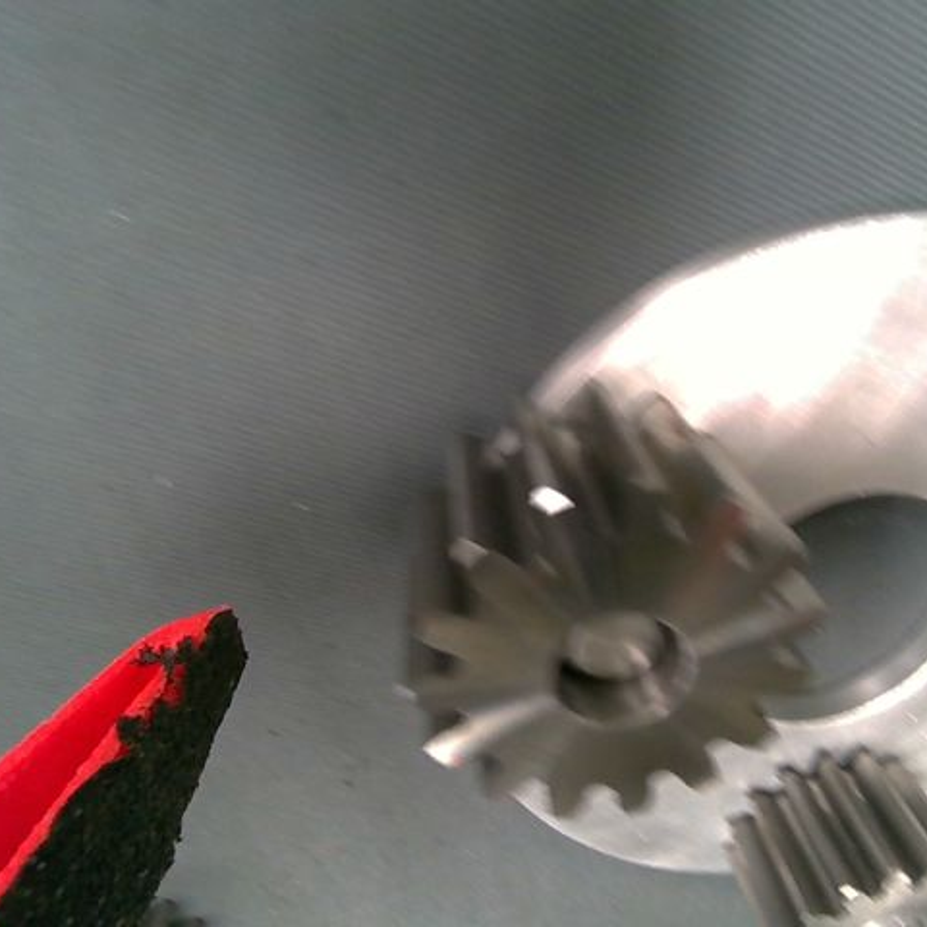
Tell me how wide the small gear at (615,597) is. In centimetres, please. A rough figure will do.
4 cm.
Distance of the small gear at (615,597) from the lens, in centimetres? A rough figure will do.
8 cm.
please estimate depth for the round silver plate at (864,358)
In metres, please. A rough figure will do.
0.11 m.
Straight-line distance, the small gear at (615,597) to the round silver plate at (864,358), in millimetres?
55 mm.
